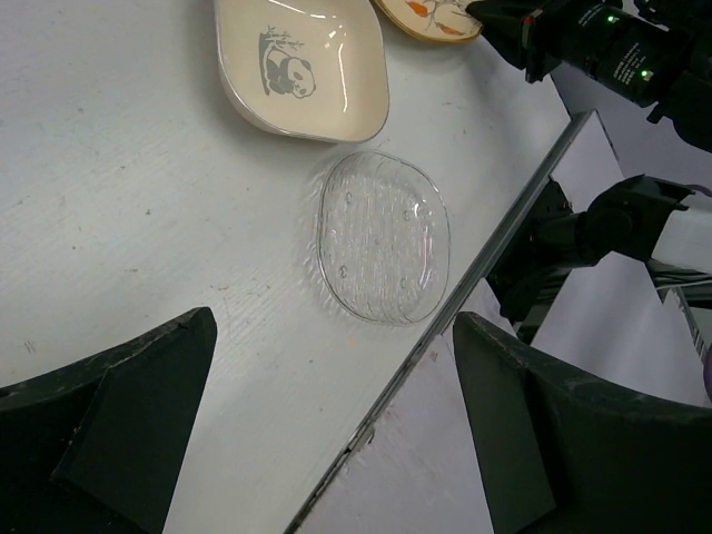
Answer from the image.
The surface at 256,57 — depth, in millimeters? 329
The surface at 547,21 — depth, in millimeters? 408
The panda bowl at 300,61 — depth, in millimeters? 353
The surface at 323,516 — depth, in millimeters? 322
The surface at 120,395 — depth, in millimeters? 92
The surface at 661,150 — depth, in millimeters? 644
